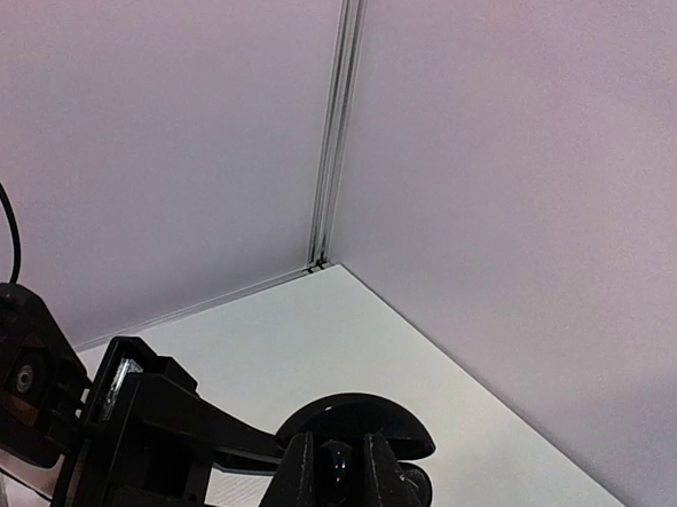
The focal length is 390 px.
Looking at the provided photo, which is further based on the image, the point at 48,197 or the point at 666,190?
the point at 48,197

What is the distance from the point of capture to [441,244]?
1.971ft

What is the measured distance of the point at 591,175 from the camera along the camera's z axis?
0.383 meters

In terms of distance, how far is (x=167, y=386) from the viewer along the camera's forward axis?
12.7cm

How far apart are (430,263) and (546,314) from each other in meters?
0.213

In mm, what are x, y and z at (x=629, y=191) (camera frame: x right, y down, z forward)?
(326, -68, 351)

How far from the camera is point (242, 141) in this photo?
613 mm

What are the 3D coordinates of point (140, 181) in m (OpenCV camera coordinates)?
(-0.297, -0.108, 0.528)

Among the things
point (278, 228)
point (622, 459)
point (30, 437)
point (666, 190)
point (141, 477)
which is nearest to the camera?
point (30, 437)

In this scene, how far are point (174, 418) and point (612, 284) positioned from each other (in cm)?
47.6

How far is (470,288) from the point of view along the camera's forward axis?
1.888 feet

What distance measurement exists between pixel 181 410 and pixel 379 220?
23.57 inches

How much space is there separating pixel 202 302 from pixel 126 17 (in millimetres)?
524

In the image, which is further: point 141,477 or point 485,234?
point 485,234

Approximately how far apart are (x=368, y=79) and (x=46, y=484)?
2.186ft

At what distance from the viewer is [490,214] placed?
1.686 feet

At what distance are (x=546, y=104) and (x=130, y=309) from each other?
2.352ft

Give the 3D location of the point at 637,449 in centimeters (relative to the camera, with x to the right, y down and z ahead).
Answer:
(42.1, 27.5, 38.8)

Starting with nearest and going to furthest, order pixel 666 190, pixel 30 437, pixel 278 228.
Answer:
1. pixel 30 437
2. pixel 666 190
3. pixel 278 228

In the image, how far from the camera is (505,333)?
540 millimetres

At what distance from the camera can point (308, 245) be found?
2.791 ft

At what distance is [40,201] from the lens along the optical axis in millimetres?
432

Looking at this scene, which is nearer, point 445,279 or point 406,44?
point 406,44
